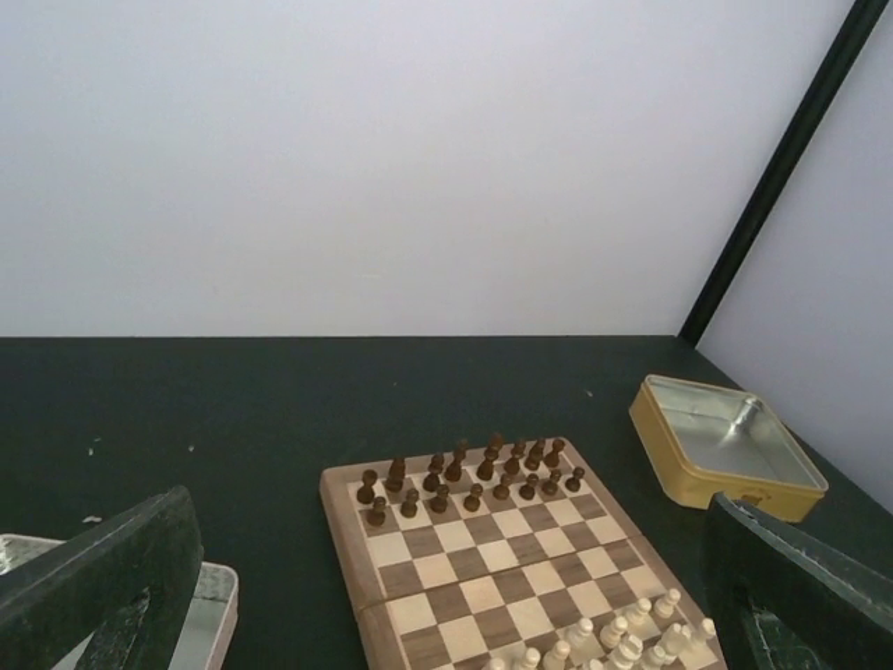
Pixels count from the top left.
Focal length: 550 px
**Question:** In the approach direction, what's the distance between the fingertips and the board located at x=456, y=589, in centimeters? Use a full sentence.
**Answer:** Counting only the direction the gripper points, the board located at x=456, y=589 is ahead of the jaw tips by 24.0cm.

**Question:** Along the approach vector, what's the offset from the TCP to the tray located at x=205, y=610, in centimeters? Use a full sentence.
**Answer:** Looking down the gripper's axis, the fingertips are behind the tray located at x=205, y=610 by 20.3cm.

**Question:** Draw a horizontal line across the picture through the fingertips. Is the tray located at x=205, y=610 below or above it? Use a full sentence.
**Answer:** In the picture, the tray located at x=205, y=610 is below the fingertips.

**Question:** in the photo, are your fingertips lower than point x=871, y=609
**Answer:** No.

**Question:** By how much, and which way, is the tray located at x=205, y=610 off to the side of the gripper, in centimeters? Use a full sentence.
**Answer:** Measured left/right from the fingertips, the tray located at x=205, y=610 sits 18.5cm to the left.

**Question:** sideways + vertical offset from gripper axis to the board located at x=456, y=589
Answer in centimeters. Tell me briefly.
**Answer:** The gripper should go 0.2cm to the right and 30.4cm down.

